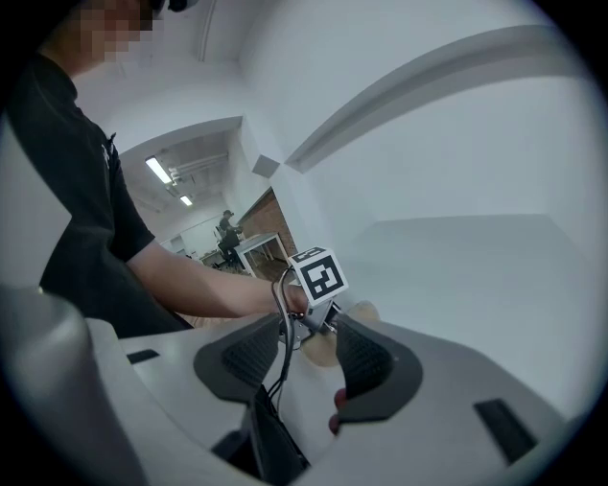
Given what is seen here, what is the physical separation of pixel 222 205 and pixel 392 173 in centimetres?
652.0

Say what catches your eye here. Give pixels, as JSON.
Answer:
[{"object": "case", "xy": [362, 312]}]

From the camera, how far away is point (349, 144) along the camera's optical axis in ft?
2.789

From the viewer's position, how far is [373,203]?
3.075 feet

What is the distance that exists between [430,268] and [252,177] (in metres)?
2.519

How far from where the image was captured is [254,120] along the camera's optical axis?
3.698 feet

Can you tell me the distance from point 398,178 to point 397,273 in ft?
2.012

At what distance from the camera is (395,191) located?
0.769 meters

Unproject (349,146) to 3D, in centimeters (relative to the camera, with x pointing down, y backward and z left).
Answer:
(-65.6, -85.6, -30.6)

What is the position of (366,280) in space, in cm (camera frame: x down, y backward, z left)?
(12.6, -45.9, -21.1)

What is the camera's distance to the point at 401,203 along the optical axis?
2.546 ft

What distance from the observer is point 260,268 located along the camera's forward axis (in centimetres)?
356.0

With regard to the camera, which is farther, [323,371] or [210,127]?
[210,127]

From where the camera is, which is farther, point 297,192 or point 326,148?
point 297,192

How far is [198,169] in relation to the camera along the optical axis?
280.5 centimetres

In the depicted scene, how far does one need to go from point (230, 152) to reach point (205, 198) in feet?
11.986

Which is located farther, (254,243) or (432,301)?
(254,243)

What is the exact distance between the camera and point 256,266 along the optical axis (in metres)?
3.846
